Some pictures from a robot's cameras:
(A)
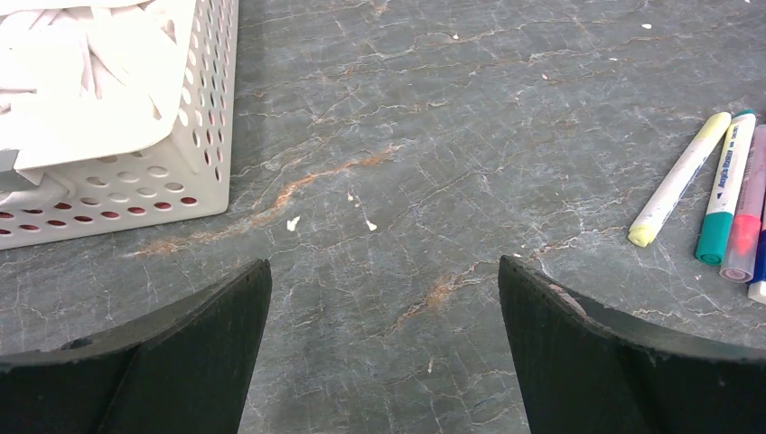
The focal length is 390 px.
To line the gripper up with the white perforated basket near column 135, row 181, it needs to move 4.9 inches to the left.
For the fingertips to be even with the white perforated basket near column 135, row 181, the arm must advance 2.3 inches.
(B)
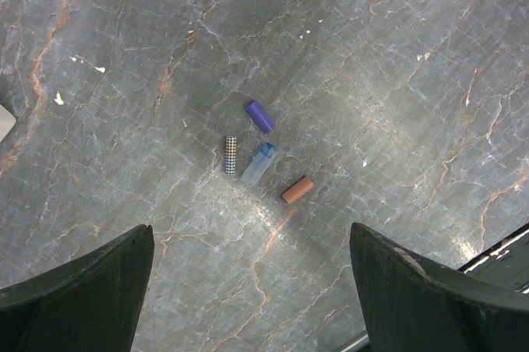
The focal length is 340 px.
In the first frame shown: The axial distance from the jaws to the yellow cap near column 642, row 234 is 1.9 inches.
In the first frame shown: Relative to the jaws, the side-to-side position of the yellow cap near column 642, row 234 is 5.6 inches to the right.
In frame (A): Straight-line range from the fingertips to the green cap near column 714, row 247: 7.4 inches.
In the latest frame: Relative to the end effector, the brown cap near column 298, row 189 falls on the right.
